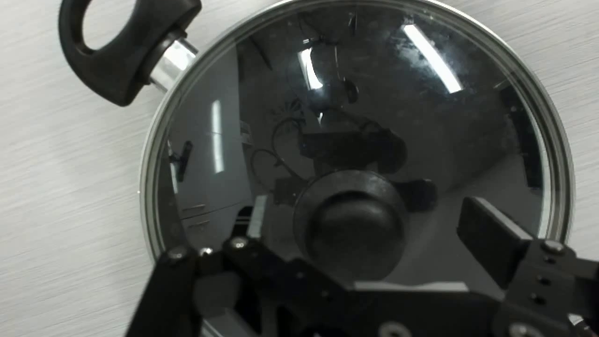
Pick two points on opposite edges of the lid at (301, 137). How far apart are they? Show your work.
Actual size: about 23.1 cm
Endpoints: (152, 128), (568, 155)
Apparent size = sqrt((568 - 152)^2 + (155 - 128)^2) = 417 px
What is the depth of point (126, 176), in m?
0.311
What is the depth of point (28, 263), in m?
0.327
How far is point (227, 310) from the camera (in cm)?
11.1
